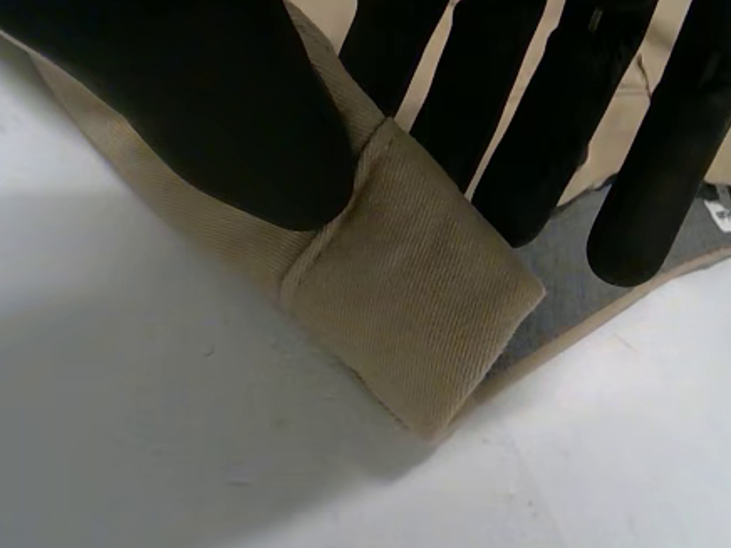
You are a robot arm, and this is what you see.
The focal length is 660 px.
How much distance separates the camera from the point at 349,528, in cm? Its depth is about 12 centimeters.
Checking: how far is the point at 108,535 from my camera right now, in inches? The camera is 4 inches from the point at 108,535.
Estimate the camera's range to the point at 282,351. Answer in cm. Approximately 14 centimeters.
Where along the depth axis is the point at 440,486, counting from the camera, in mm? I'd estimate 140 millimeters.
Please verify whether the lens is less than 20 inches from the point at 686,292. yes
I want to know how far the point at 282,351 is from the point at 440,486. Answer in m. Approximately 0.04 meters.
